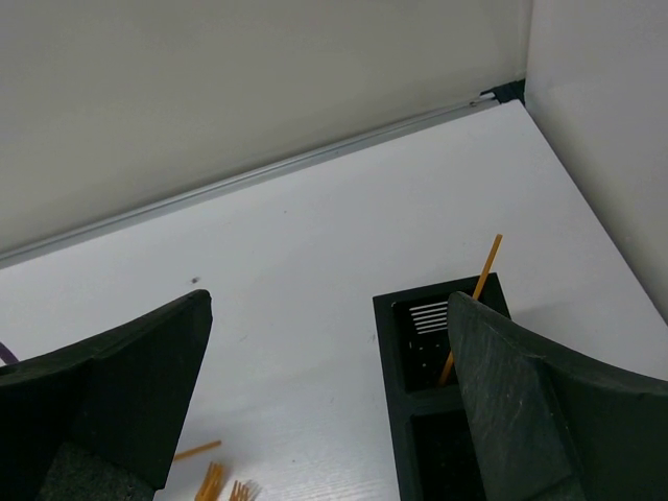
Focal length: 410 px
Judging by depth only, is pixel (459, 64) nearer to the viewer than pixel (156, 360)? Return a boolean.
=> False
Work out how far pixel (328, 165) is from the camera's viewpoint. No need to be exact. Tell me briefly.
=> I'd estimate 63 centimeters.
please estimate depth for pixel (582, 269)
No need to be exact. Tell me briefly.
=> Maybe 45 centimeters.
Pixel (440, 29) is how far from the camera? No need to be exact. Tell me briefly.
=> The camera is 54 centimeters from pixel (440, 29).
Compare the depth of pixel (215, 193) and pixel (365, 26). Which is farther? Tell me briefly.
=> That would be pixel (215, 193).
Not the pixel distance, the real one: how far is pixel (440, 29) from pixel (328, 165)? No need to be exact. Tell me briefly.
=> Looks like 24 centimeters.
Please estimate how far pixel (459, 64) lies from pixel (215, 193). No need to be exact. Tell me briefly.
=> The distance is about 43 centimeters.
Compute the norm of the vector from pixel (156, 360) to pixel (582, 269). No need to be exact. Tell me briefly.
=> The distance is about 47 centimeters.
